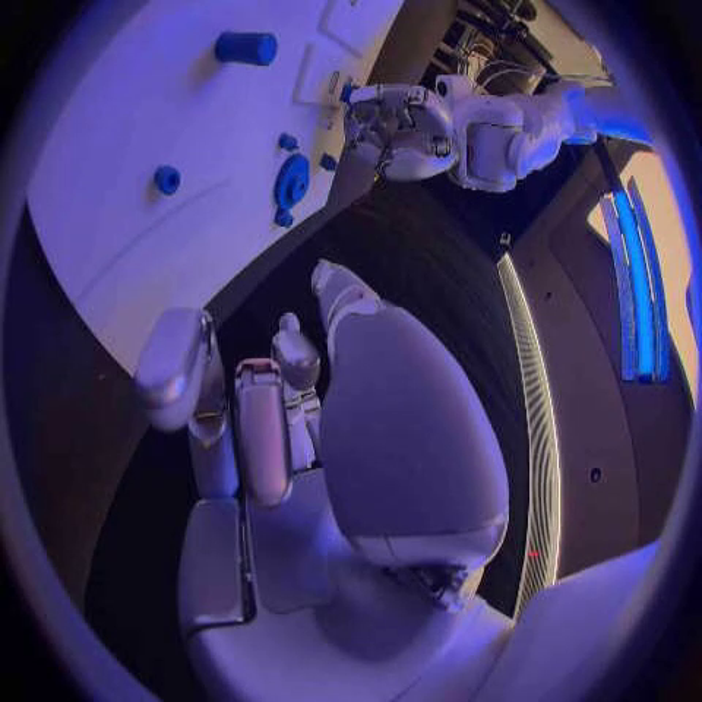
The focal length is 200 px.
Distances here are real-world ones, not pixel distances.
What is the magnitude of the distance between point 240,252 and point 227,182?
0.082 meters

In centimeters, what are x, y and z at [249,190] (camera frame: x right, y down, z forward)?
(-9.9, -13.0, 16.0)

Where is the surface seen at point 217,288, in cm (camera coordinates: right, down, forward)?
(-14.9, -5.6, 19.3)

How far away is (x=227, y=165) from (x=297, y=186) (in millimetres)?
106

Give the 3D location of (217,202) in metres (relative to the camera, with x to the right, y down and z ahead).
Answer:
(-0.113, -0.103, 0.130)

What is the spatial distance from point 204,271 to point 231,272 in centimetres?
5.0

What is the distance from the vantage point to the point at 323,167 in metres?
0.253

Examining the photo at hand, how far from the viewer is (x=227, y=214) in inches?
5.93

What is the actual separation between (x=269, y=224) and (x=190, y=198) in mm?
136

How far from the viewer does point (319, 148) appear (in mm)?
224

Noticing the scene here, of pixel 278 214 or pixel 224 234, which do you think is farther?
pixel 278 214

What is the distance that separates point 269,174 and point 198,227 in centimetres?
9.6

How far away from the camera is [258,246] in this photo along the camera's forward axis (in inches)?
9.18

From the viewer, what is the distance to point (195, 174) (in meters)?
0.094

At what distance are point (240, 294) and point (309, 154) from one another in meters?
0.187

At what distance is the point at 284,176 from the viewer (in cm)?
18.6

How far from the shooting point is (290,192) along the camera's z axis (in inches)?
8.18

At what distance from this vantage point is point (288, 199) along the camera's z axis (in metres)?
0.217

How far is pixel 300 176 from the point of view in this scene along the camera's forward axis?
0.668ft
